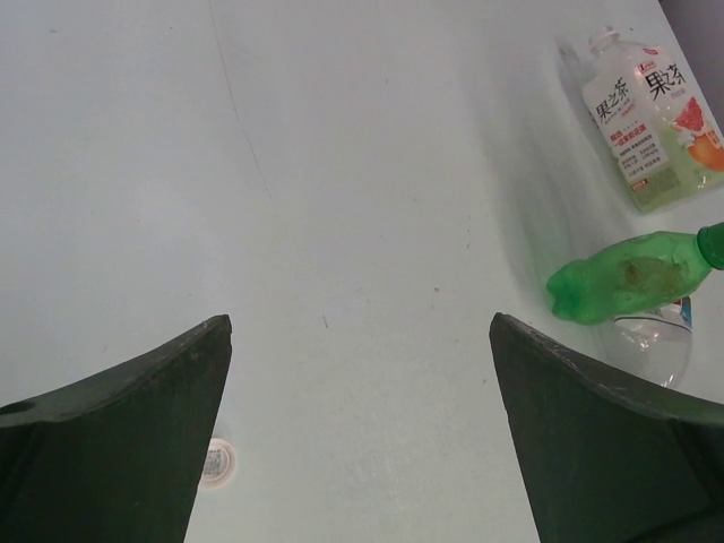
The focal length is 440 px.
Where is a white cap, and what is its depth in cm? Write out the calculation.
Location: (216, 462)
Endpoints: (214, 486), (225, 442)
Apparent size = sqrt((225 - 214)**2 + (486 - 442)**2) = 45 px
Actual size ~ 2.8 cm
Depth = focal length * actual size / apparent size = 440 * 2.8 / 45 = 27.4 cm
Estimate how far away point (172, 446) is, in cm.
10.6
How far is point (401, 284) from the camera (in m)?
0.37
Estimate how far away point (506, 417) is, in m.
0.37
